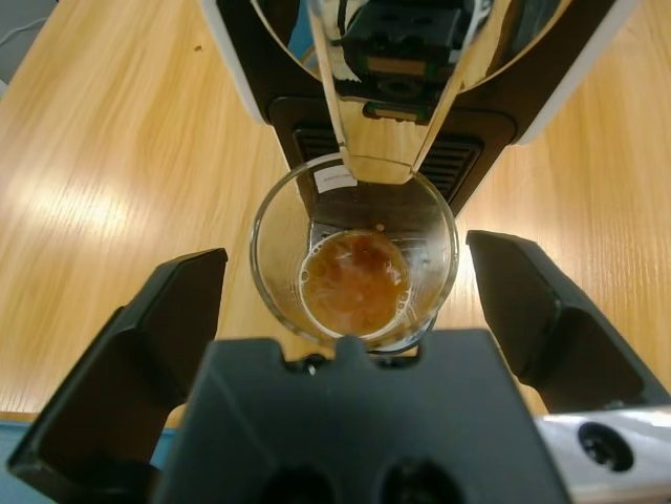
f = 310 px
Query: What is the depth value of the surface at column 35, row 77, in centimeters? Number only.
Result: 28.3
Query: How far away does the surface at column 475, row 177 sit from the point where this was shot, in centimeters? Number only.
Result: 13.0
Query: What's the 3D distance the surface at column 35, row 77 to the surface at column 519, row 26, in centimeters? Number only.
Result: 41.7
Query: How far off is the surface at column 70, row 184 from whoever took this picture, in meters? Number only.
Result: 0.248
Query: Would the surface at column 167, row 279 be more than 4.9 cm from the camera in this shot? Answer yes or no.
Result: yes
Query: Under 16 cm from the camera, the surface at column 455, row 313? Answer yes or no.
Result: no
